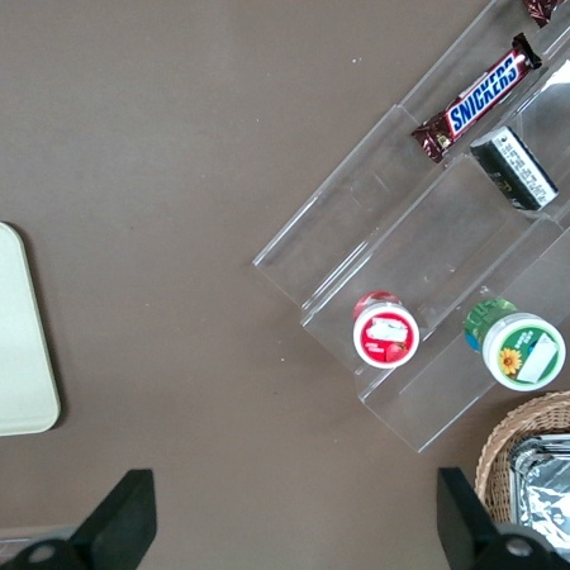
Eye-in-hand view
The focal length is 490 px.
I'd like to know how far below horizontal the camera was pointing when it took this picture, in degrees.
About 79 degrees.
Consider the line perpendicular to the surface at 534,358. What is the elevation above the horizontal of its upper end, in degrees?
About 86 degrees.
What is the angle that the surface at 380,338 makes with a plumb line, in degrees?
About 89 degrees.
